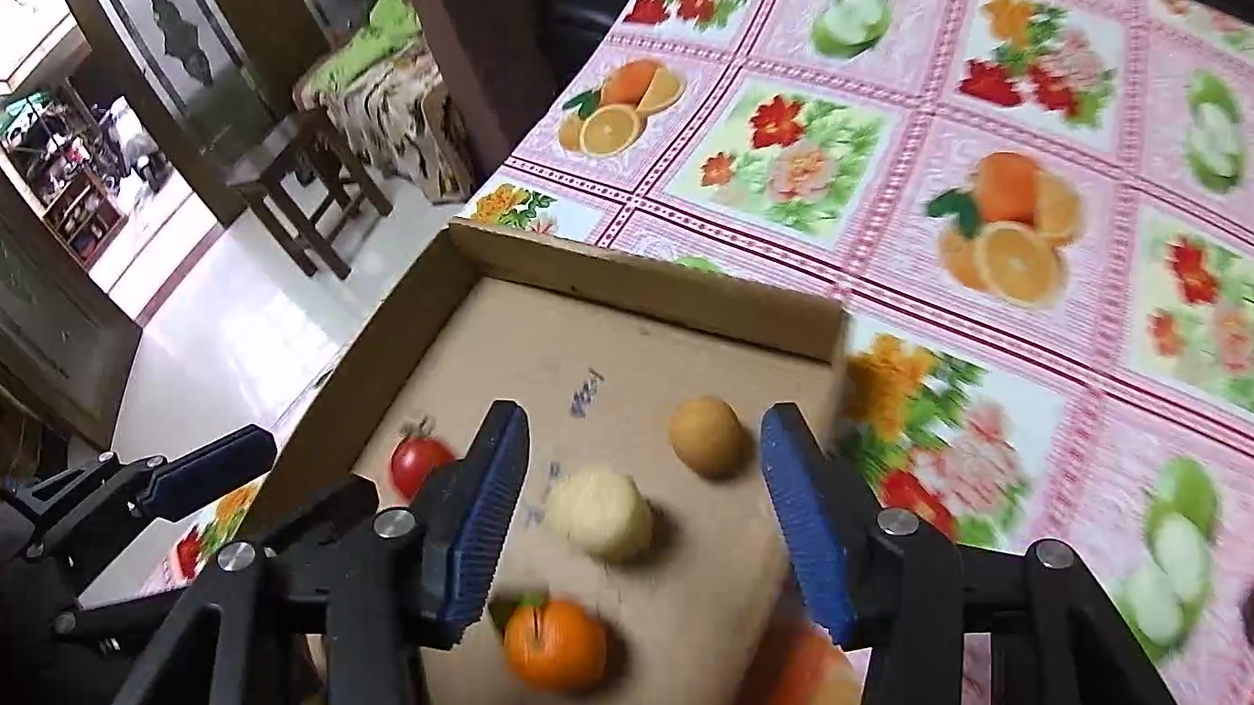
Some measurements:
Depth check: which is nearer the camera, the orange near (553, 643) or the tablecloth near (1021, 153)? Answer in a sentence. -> Between the tablecloth near (1021, 153) and the orange near (553, 643), the nearer to the camera turns out to be the orange.
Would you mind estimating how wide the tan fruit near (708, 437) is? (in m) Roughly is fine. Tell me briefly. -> Measured across, the tan fruit near (708, 437) comes to 0.03 m.
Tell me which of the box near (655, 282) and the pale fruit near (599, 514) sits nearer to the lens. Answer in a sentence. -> In the depth comparison of the box near (655, 282) and the pale fruit near (599, 514), the closer one is the pale fruit.
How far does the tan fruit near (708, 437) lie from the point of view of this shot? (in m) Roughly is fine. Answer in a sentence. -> From the viewpoint of this photo, the tan fruit near (708, 437) is 0.19 m away.
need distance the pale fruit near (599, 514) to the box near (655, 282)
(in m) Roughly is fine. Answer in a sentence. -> The segment joining the pale fruit near (599, 514) and the box near (655, 282) has a length of 0.10 m.
